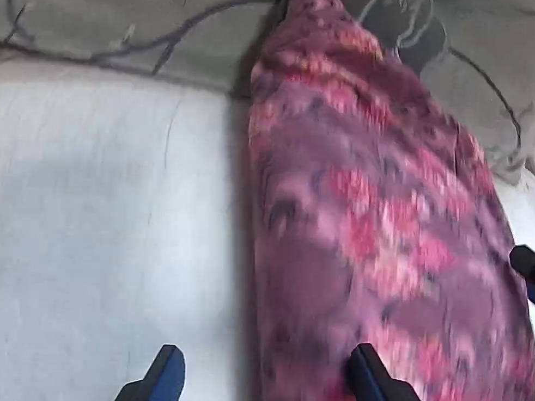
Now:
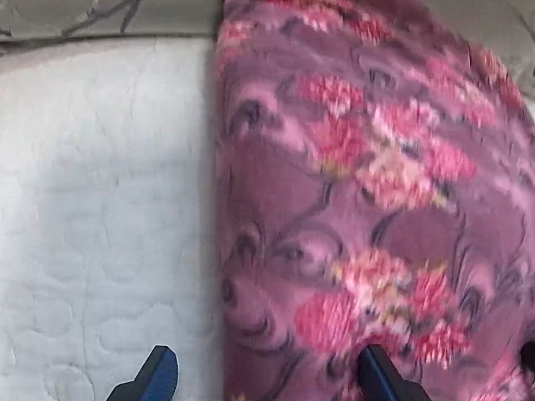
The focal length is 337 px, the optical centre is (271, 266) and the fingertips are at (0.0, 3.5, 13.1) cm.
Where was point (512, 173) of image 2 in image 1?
[482, 255]
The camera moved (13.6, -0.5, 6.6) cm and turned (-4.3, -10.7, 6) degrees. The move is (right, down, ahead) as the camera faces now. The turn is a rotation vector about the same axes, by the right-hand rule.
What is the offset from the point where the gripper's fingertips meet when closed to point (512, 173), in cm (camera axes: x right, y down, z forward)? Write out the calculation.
Same point in image 1: (482, 255)
Lens distortion: too large to triangulate
Depth ≈ 14.1 cm
Right of the camera ≈ 12.9 cm
Down from the camera ≈ -5.0 cm
Offset = (right, down, depth) − fingertips = (12.9, -5.0, 14.1) − (0.0, 3.5, 13.1) = (12.9, -8.5, 1.0) cm
Would closing now pinch that exact spot? no
